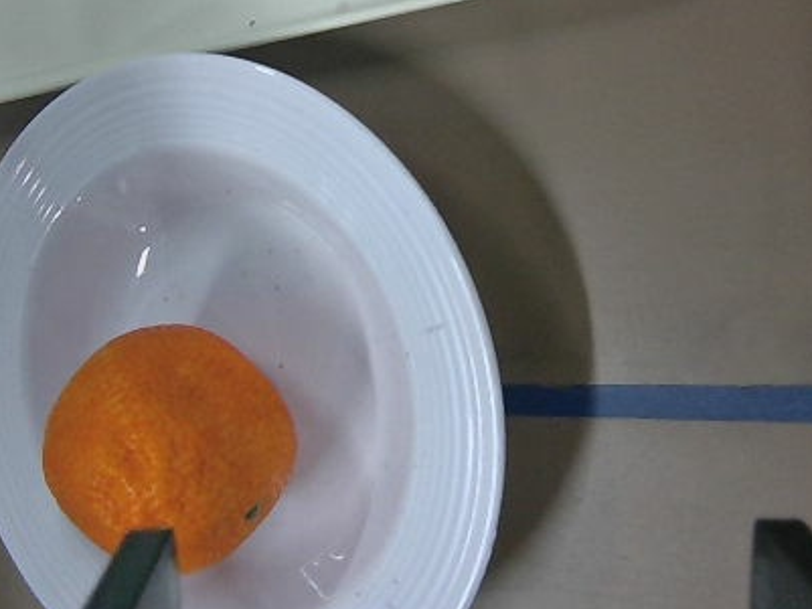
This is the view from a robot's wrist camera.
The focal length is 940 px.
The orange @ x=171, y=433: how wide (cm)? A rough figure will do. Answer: Approx. 7 cm
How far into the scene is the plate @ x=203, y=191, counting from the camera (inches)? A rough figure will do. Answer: Approx. 13 in
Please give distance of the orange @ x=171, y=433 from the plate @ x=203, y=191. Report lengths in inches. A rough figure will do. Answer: Approx. 3 in
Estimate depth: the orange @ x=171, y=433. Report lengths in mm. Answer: Approx. 273 mm
